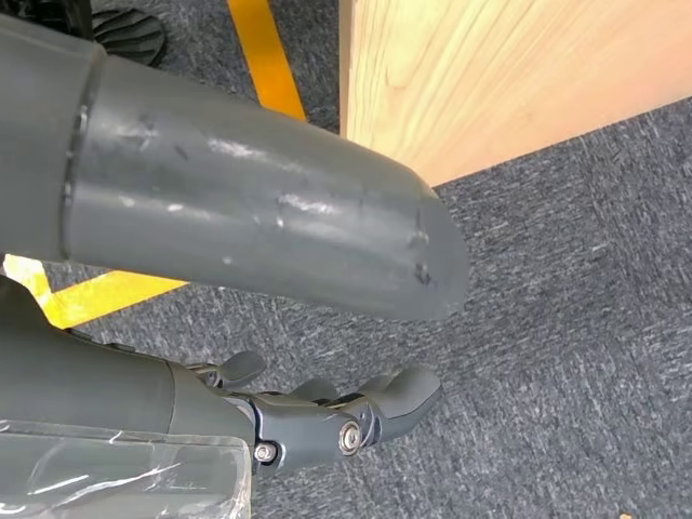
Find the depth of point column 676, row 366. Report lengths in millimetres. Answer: 760 mm
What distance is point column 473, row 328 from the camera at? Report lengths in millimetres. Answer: 747 mm
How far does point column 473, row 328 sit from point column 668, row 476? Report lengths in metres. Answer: 0.385 m
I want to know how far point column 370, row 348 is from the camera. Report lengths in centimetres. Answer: 74.1 cm
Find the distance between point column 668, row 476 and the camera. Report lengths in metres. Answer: 0.755 m
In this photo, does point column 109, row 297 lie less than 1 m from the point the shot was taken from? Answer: Yep
